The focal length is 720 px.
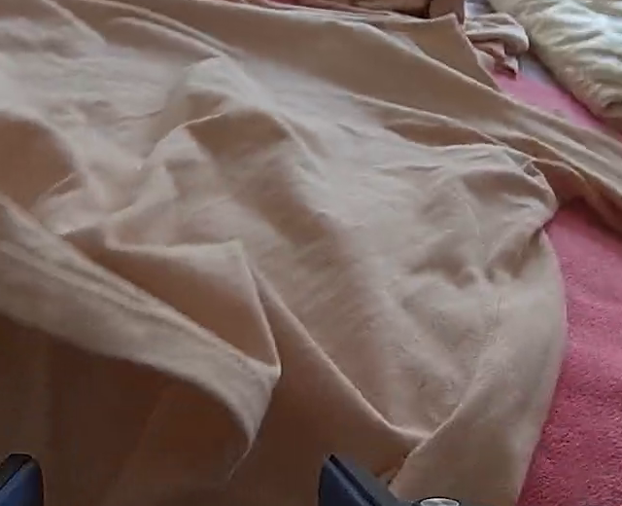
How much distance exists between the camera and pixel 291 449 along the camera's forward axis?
182 mm

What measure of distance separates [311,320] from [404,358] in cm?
3.0

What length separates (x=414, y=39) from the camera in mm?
509

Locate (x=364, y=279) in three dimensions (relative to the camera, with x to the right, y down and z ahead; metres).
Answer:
(0.018, 0.009, 0.240)

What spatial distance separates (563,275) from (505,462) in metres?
0.142

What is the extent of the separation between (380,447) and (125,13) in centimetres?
34.4

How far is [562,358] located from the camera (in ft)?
0.774

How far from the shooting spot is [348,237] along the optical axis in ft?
0.832

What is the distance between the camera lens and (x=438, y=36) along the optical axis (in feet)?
1.701

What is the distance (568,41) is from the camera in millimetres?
702

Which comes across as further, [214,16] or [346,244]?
[214,16]

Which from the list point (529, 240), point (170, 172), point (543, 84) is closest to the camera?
point (170, 172)

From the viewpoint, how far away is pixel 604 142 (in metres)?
0.449

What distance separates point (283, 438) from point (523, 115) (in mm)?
322

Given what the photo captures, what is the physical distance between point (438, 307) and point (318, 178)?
0.246 feet

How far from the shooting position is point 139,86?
1.154 ft

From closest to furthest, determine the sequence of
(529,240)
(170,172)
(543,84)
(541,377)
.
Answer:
(541,377) → (170,172) → (529,240) → (543,84)

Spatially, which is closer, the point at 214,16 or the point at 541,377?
the point at 541,377

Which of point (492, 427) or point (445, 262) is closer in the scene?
point (492, 427)

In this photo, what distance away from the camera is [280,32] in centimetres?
46.5

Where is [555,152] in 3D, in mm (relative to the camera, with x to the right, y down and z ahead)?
(143, -59, 405)

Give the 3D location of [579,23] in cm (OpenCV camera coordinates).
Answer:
(29.9, -24.8, 73.2)

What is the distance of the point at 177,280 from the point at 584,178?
27.5 cm
